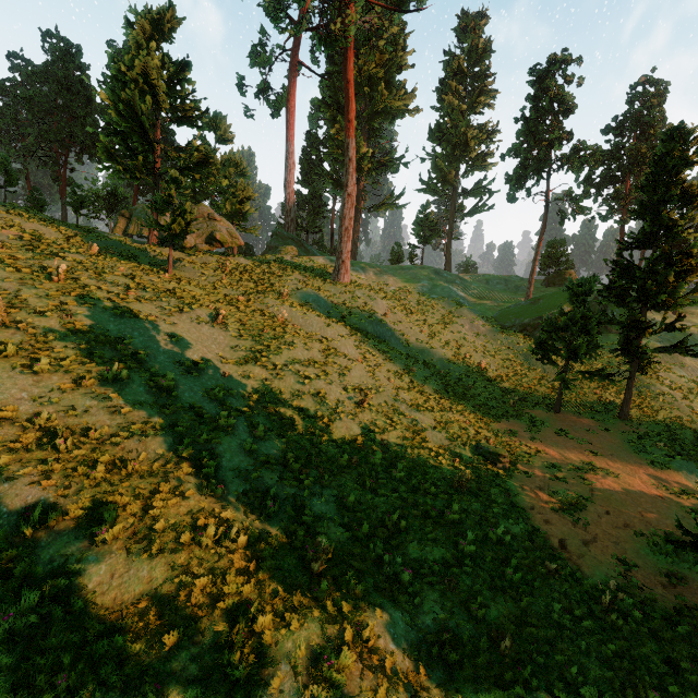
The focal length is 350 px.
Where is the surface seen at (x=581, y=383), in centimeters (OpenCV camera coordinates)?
(1713, 253, 2567)

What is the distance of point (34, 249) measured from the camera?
15.7 metres

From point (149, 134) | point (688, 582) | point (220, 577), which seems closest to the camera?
point (220, 577)

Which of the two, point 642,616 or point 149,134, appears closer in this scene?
point 642,616

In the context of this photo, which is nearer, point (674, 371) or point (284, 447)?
point (284, 447)

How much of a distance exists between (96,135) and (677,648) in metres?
67.8

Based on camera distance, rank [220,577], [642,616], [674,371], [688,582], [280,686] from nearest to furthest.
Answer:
1. [280,686]
2. [220,577]
3. [642,616]
4. [688,582]
5. [674,371]

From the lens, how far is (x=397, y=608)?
729 centimetres

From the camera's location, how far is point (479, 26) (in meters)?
52.0

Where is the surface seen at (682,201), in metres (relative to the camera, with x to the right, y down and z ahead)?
(18.08, -8.02, 18.94)

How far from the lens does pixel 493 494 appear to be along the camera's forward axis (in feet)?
45.5

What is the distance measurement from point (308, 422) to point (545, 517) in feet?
32.6

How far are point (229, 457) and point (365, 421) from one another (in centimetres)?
727

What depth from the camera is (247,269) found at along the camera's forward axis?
2825cm

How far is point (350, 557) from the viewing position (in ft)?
27.6

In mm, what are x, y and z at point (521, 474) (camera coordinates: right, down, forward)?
(7971, 5809, 16094)

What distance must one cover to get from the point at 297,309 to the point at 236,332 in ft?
18.5

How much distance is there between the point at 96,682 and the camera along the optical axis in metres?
4.78

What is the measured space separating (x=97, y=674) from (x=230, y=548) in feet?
8.31

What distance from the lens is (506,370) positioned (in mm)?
28016

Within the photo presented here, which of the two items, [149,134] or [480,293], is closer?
[149,134]

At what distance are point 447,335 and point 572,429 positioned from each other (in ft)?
40.8

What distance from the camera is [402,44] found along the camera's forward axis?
4841 cm
